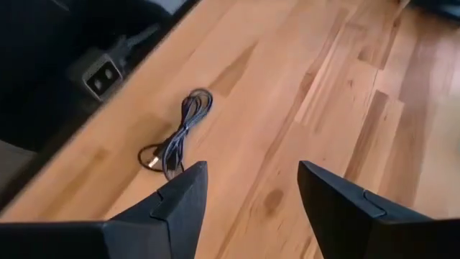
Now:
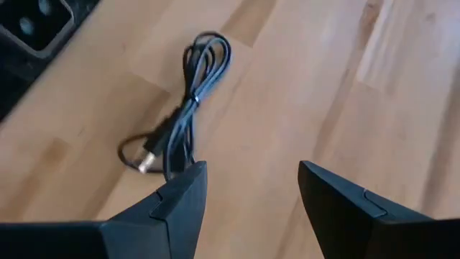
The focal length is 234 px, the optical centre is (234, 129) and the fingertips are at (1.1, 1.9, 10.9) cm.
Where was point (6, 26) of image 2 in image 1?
[87, 83]
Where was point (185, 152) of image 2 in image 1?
[176, 159]
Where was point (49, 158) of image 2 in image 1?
[97, 159]
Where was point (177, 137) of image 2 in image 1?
[172, 149]
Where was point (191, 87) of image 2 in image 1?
[184, 120]
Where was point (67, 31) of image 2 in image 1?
[116, 85]
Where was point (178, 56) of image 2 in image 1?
[180, 102]
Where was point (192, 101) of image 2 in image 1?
[183, 129]
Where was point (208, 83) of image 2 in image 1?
[196, 118]
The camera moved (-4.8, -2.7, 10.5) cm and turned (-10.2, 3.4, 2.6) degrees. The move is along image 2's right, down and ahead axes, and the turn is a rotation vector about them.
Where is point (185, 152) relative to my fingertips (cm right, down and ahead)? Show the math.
Match in image 1: (176, 159)
Lens distortion: small
Without the rotation = (176, 159) rotated by (10.2, -3.4, -2.6) degrees = (162, 120)
Shift in y = 120 - 152 = -32 px
Pixels from centre = 120 - 129 = -9 px
Depth = (focal length * move down - pixels from centre * move ahead) / shift = (234 * (-2.7) - (-9) * 10.5) / (-32) = (-631.8 - (-94.5)) / (-32) = -537.3 / (-32) = 16.8 cm
Right of the camera = (x - centre x) * depth / focal length = (185 - 234) * 16.8 / 234 = -3.5 cm
Down from the camera = (y - centre y) * depth / focal length = (152 - 129) * 16.8 / 234 = 1.7 cm
From the fingertips = (right, down, depth) - fingertips = (-3.5, 1.7, 16.8) - (1.1, 1.9, 10.9) = (-4.6, -0.2, 5.9) cm
Between the fingers? no
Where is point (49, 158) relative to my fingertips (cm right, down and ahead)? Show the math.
Match in image 1: (97, 159)
Lens distortion: small
Without the rotation = (97, 159) rotated by (10.2, -3.4, -2.6) degrees = (80, 124)
Shift in y = 124 - 158 = -34 px
Pixels from centre = 124 - 129 = -5 px
Depth = (focal length * move down - pixels from centre * move ahead) / shift = (234 * (-2.7) - (-5) * 10.5) / (-34) = (-631.8 - (-52.5)) / (-34) = -579.3 / (-34) = 17.0 cm
Right of the camera ~ -13.6 cm
Down from the camera ~ 2.1 cm
From the fingertips = (right, down, depth) - fingertips = (-13.6, 2.1, 17.0) - (1.1, 1.9, 10.9) = (-14.7, 0.2, 6.1) cm
Between the fingers? no
